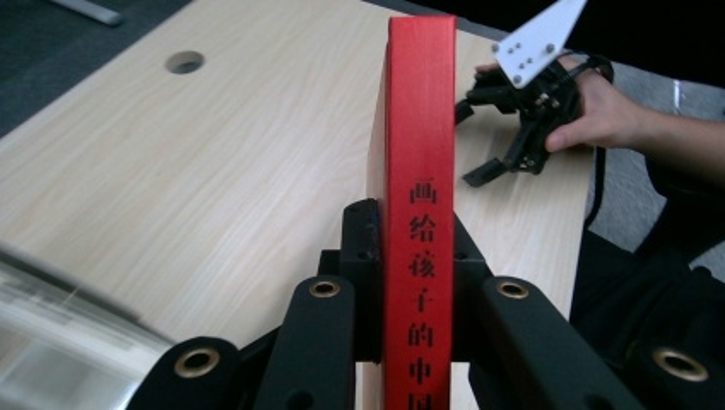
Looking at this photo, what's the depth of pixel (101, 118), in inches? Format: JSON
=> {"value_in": 16.7}
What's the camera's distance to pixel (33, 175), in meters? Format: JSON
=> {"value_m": 0.379}
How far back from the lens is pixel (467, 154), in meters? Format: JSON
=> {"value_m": 0.418}
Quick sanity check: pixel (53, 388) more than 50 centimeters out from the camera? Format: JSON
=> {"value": false}
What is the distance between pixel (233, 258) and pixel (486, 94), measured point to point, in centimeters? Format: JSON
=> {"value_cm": 30.2}
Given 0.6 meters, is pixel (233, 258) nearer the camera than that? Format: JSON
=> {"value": true}
